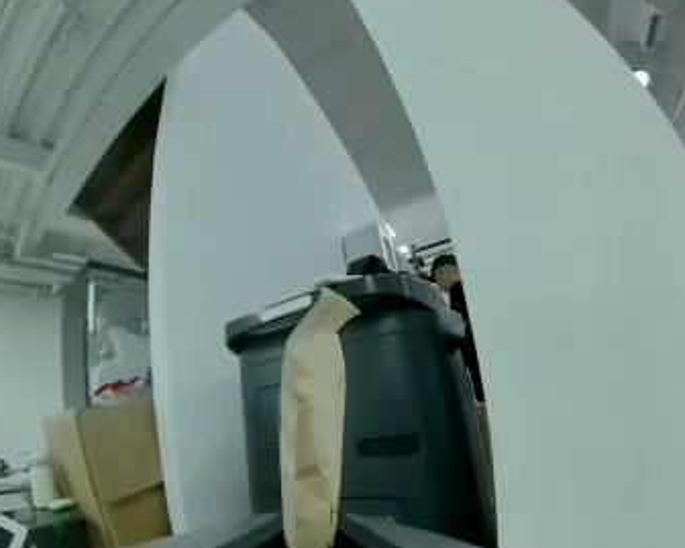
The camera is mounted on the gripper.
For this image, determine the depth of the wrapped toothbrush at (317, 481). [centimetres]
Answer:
7.5
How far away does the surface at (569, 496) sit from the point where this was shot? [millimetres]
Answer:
140
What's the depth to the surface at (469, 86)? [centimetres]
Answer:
26.0
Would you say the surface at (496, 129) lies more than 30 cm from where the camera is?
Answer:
no
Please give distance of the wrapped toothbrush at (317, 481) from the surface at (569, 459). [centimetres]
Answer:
17.9
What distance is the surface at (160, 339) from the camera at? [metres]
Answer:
0.761
